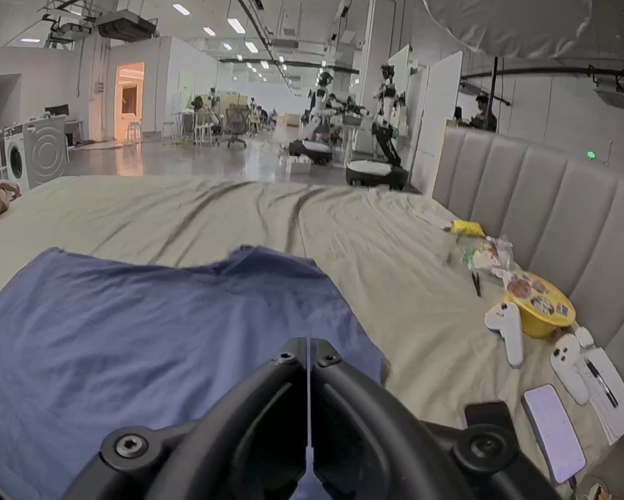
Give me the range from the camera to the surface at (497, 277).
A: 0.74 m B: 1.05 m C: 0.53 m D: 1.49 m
C
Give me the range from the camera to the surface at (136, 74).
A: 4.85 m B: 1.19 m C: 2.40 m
A
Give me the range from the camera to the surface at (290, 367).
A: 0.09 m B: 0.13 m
A
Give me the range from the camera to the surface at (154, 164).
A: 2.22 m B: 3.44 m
B
